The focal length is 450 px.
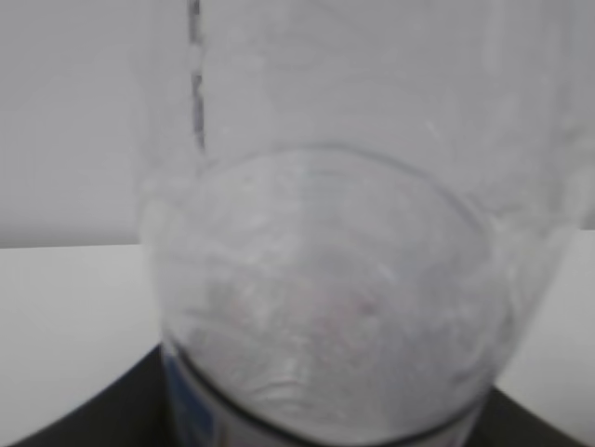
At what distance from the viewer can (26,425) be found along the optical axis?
0.837 feet

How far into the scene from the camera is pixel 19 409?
0.860ft

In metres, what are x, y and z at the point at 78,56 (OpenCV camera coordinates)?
(-0.166, -0.115, 0.344)

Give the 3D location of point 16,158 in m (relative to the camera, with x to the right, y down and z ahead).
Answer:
(-0.228, -0.042, 0.370)

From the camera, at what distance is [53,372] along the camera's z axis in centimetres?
28.8

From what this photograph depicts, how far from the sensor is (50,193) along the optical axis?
15.41 inches

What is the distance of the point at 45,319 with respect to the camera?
32.3 centimetres

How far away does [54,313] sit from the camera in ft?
1.081

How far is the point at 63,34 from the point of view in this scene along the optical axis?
0.335 m

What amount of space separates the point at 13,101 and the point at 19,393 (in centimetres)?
21.2

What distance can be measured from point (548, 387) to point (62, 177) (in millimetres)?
407

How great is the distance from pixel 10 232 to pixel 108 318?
14.2cm

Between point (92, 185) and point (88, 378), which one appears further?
point (92, 185)

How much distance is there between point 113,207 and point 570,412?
387 mm

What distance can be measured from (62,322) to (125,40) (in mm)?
210

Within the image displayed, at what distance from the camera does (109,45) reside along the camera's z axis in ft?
1.131

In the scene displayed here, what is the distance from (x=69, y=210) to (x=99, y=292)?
0.093m

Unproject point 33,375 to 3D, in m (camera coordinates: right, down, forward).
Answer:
(-0.164, 0.102, 0.284)

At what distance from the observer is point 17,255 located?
37.2 cm
